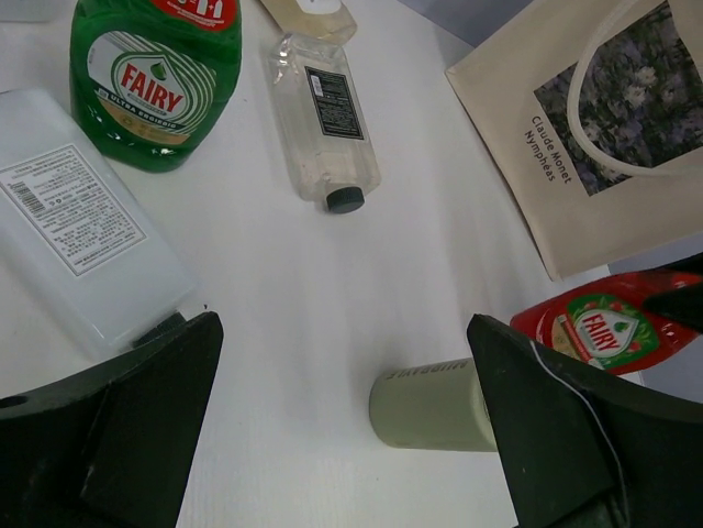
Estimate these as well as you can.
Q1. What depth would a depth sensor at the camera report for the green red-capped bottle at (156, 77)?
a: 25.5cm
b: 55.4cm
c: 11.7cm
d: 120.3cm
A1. a: 25.5cm

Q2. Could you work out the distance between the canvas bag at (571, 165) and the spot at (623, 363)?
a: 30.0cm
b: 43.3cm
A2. a: 30.0cm

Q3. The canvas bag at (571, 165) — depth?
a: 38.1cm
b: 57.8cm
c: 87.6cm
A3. b: 57.8cm

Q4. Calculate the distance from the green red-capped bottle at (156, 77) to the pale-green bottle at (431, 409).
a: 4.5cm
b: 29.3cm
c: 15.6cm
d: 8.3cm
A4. b: 29.3cm

